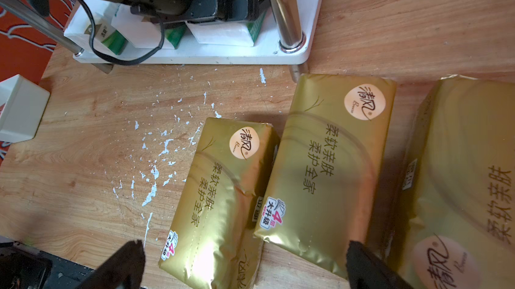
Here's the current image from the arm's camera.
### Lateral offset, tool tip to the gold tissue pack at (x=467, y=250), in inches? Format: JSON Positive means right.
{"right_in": 5}

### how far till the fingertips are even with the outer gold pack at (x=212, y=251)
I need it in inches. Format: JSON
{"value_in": 2}

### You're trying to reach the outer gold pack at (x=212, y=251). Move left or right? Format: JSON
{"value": "left"}

